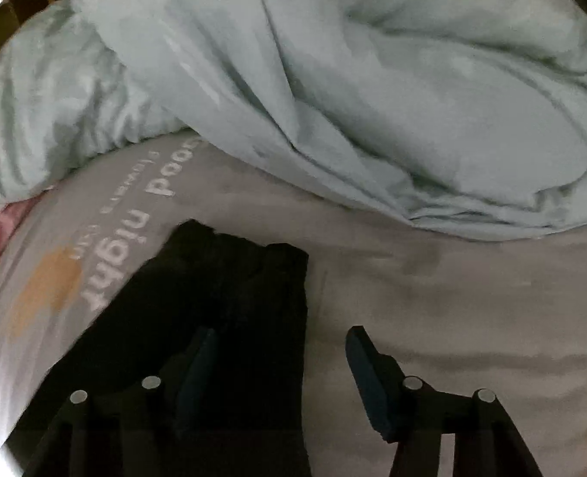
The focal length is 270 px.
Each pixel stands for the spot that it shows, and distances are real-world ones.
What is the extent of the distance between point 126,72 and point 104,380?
276 mm

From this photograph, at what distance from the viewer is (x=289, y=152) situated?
14.3 cm

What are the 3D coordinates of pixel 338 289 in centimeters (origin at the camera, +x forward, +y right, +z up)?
(15.4, 2.7, -3.0)

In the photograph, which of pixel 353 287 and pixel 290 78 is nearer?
pixel 290 78

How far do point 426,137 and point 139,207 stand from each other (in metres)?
0.236

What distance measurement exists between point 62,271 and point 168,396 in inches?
8.72

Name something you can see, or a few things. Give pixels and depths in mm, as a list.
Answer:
- crumpled pale blue duvet (369, 79): 105 mm

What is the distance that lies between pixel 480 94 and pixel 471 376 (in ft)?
0.542

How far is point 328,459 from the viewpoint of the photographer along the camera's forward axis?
0.318 ft

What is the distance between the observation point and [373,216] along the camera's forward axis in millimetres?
182

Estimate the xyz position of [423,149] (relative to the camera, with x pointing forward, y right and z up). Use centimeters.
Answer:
(12.0, 6.7, 4.7)

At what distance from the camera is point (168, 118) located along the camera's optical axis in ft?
0.780

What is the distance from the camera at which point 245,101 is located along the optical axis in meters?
0.130

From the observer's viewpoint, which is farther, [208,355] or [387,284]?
[387,284]

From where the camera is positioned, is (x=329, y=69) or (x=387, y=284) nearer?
(x=329, y=69)

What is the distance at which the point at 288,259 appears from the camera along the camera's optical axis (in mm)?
161

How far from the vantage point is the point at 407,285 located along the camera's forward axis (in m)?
0.150

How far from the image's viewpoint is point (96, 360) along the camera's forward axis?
9.4 centimetres
